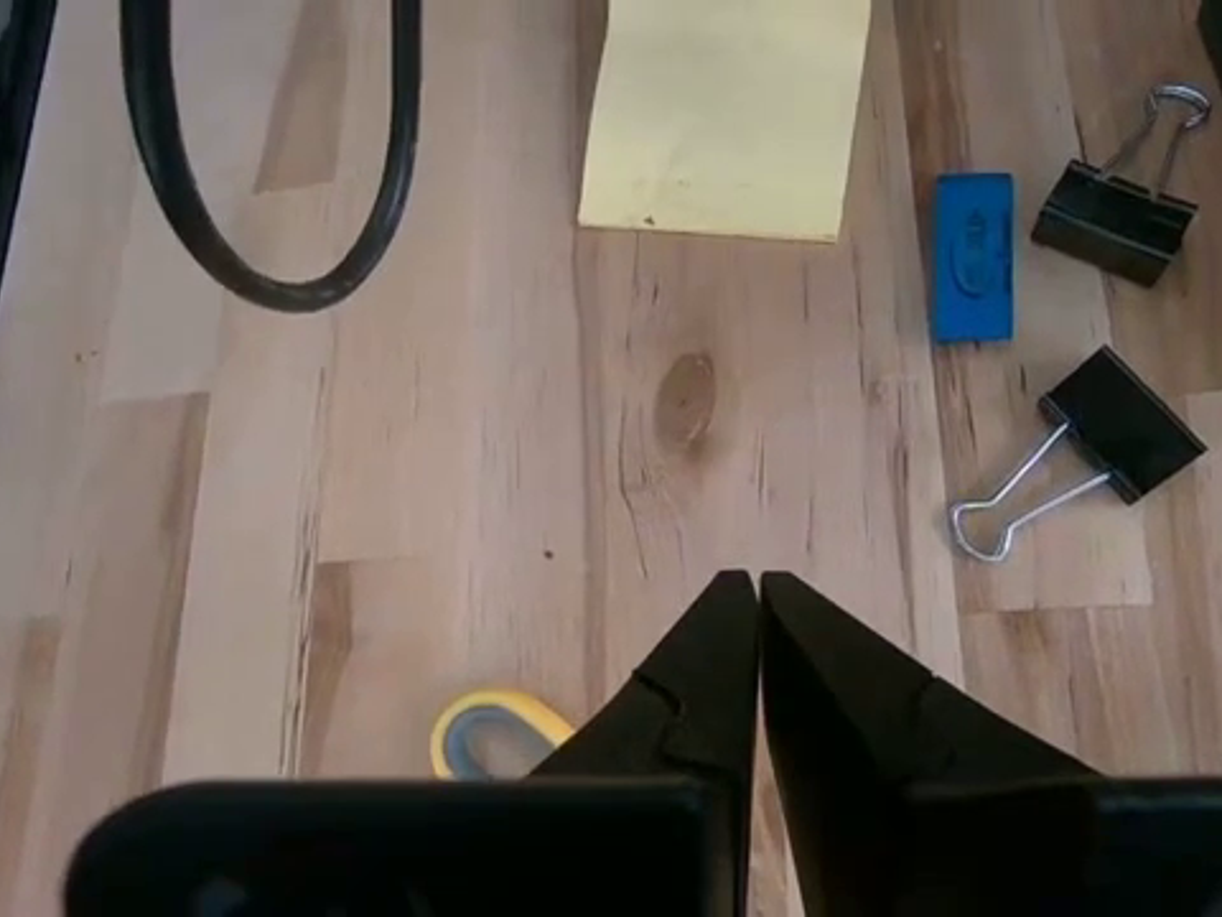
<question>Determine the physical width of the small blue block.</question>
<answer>Width-wise, the small blue block comes in at 1.9 centimeters.</answer>
